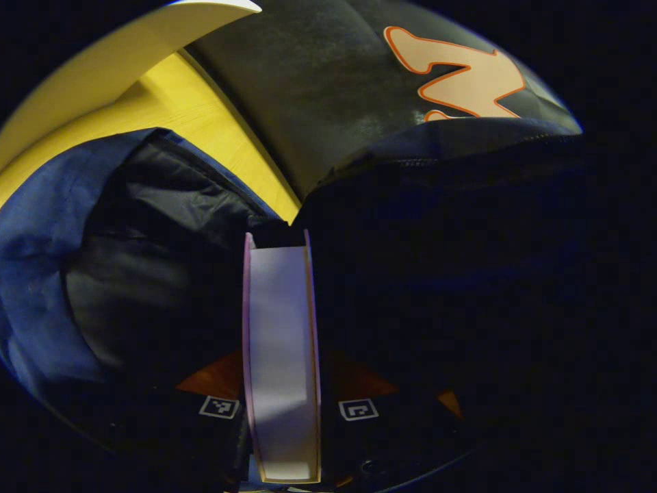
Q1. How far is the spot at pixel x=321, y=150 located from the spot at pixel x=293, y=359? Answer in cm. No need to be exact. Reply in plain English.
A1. The real-world distance between the spot at pixel x=321, y=150 and the spot at pixel x=293, y=359 is approximately 41 cm.

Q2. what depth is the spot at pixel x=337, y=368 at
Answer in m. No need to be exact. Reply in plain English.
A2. The camera is separated from the spot at pixel x=337, y=368 by 0.09 m.

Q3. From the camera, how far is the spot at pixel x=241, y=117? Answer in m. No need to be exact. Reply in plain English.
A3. The camera sees the spot at pixel x=241, y=117 at a depth of 0.33 m.

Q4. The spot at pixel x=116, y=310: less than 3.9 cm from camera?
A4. No.

